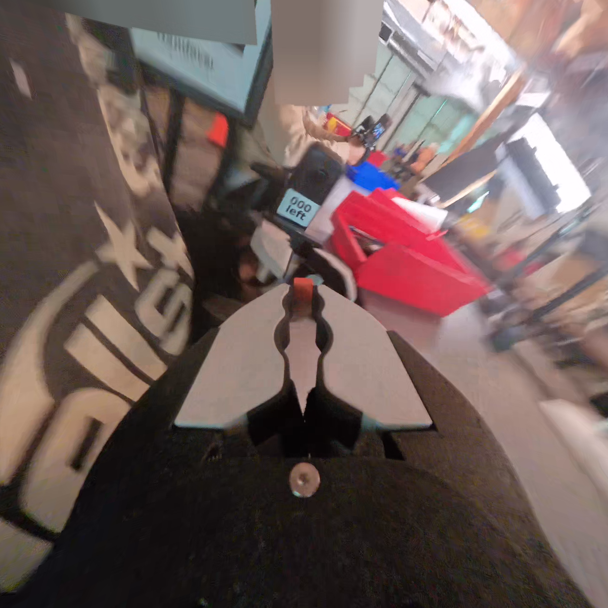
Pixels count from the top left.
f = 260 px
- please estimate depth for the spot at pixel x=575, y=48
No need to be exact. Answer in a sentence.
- In camera coordinates, the spot at pixel x=575, y=48 has a depth of 345 centimetres.
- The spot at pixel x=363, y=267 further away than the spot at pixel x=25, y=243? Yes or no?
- Yes
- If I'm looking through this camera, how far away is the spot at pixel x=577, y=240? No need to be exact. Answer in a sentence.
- The estimated depth of the spot at pixel x=577, y=240 from the camera is 168 centimetres.
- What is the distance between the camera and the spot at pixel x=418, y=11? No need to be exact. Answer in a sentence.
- Measured from the camera, the spot at pixel x=418, y=11 is 451 centimetres away.
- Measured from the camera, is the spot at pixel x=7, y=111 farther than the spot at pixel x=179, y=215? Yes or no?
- No
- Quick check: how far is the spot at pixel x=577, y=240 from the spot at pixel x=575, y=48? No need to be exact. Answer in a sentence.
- The vector from the spot at pixel x=577, y=240 to the spot at pixel x=575, y=48 has a length of 398 centimetres.
